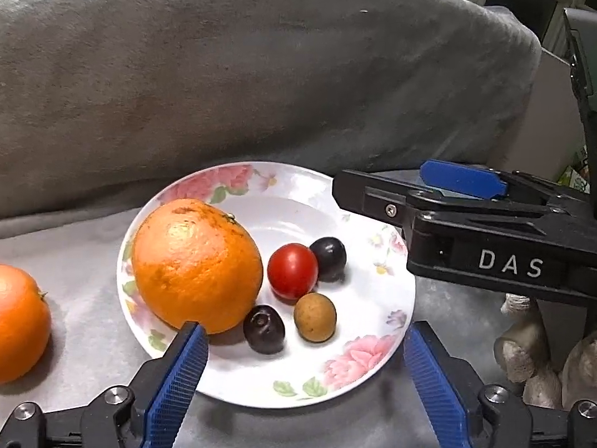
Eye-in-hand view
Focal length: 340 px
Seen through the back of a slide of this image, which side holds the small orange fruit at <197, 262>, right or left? right
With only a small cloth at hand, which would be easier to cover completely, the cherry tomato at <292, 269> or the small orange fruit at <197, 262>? the cherry tomato
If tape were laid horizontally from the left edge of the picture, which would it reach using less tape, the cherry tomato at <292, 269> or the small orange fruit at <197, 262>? the small orange fruit
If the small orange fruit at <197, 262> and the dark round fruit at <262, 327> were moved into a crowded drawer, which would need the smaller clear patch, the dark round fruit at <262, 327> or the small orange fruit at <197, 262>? the dark round fruit
